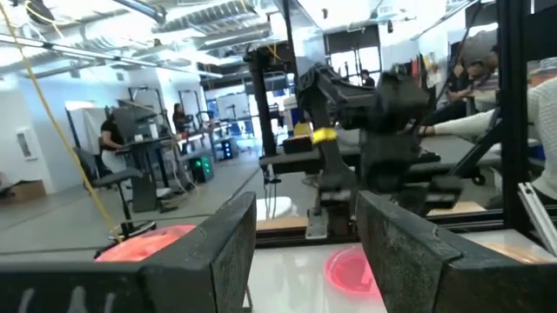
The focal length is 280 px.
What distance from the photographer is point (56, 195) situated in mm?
5206

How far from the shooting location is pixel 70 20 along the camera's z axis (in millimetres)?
3960

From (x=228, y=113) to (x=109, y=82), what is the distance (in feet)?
7.586

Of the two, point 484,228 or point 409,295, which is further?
point 484,228

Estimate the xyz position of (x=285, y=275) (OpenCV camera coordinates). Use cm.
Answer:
(1.1, 23.7, 57.2)

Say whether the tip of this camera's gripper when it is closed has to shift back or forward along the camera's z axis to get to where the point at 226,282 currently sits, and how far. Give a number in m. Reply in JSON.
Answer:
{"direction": "back", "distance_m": 0.040}

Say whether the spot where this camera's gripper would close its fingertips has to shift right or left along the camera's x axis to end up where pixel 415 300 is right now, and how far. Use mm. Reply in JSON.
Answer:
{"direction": "right", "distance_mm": 22}

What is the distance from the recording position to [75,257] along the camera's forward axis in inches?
106.52

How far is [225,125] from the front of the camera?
17.541 feet

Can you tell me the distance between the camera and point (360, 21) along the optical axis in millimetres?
4799

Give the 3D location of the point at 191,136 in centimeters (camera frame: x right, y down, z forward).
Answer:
(-157.1, -39.1, 498.0)

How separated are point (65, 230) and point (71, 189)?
234.6 cm

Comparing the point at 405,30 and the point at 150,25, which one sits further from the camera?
the point at 405,30

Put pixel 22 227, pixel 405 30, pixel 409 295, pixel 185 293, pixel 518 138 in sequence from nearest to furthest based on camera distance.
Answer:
1. pixel 185 293
2. pixel 409 295
3. pixel 518 138
4. pixel 22 227
5. pixel 405 30

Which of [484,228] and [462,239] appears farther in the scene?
[484,228]

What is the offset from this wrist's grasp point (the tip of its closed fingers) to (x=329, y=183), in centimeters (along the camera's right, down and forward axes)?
(10.2, 3.6, 53.9)

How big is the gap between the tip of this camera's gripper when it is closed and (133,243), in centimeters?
42.2

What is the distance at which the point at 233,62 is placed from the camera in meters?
5.452

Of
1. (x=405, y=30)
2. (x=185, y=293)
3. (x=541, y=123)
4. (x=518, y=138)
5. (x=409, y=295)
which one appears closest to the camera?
(x=185, y=293)

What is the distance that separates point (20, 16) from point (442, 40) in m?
6.149

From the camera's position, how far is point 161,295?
40mm

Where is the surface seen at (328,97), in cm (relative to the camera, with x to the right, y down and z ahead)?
(9.1, -11.6, 53.5)

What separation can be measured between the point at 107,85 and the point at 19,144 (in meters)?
1.844

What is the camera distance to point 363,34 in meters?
4.920

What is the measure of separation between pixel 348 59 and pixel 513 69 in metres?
4.796

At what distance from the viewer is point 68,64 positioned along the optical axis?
16.170 feet

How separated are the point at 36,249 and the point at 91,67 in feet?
11.677
